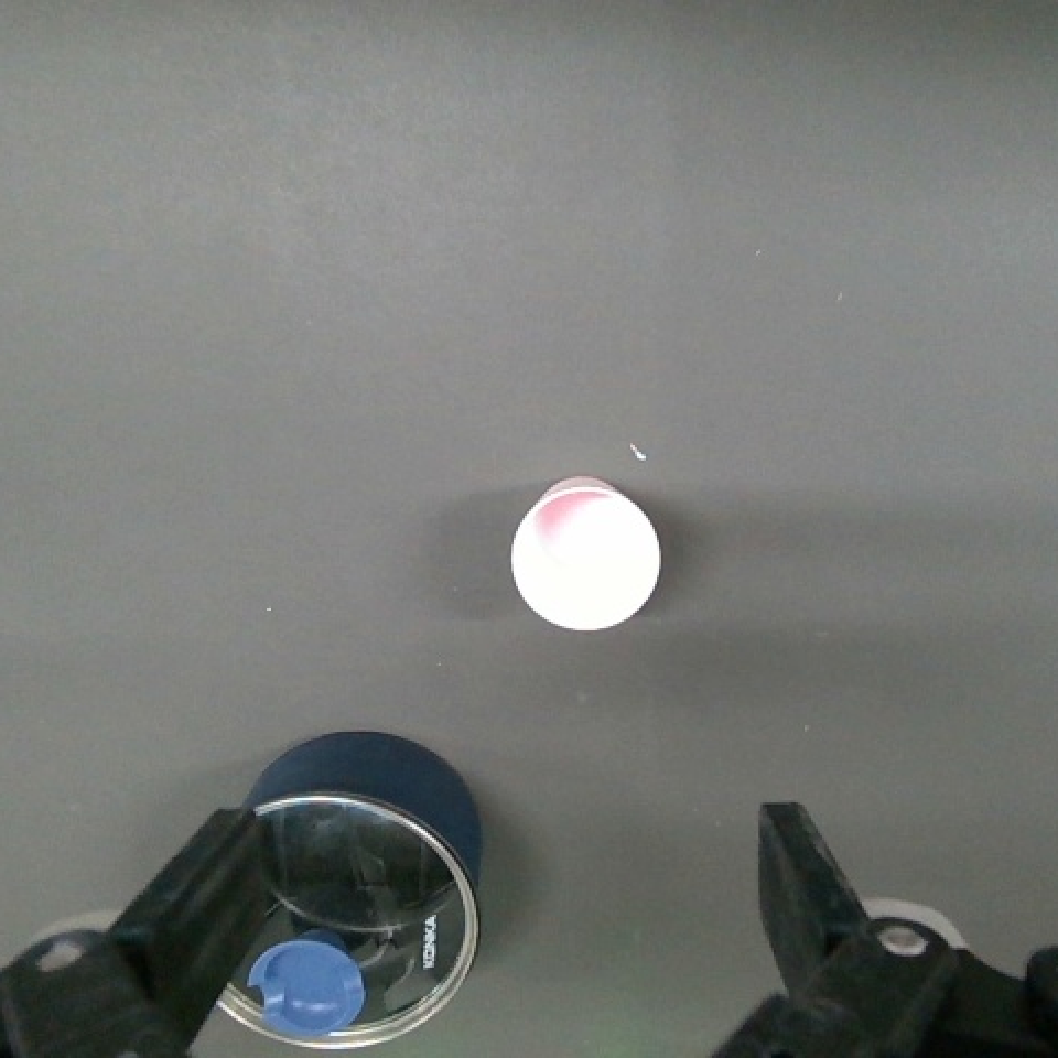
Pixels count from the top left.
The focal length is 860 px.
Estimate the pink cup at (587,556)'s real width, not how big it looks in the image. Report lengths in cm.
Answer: ~7.8 cm
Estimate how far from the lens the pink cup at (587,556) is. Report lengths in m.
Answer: ~0.478 m
